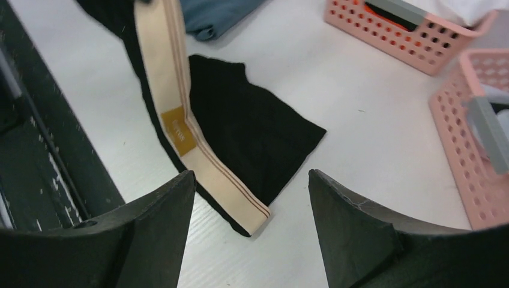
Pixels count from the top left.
1. Based on this wrist cam shot, is the pink basket @ [425, 47] left of where the TCP is now?
no
2. how far till the fingertips are even with the gold label
About 10.3 centimeters along the axis.
3. What's the horizontal offset of the blue-grey cloth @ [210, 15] from the tool tip in this view?
About 6.2 centimeters to the left.
4. Relative to the hand, does the gold label fall on the left or right?
I'd say left.
5. Robot, how far forward along the tool axis is the blue-grey cloth from your fingertips?
I'd say 31.5 centimeters.
6. Tool tip moves 43 centimeters along its heading. Still short of the pink basket @ [425, 47] afterwards?
no
